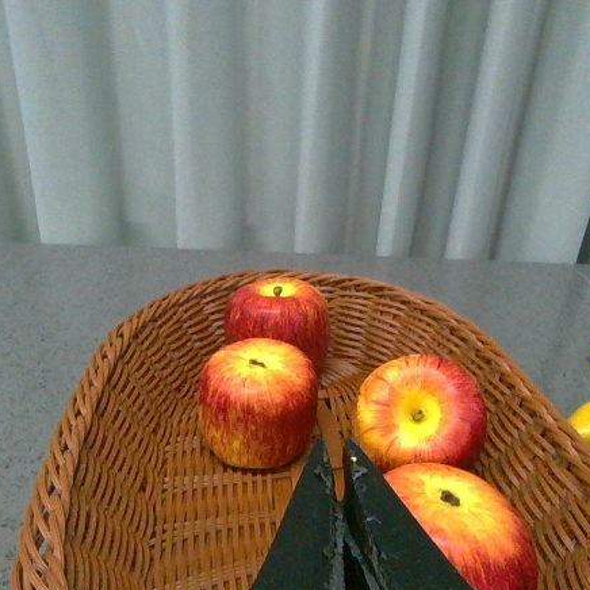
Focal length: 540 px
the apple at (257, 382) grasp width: 6.2 centimetres
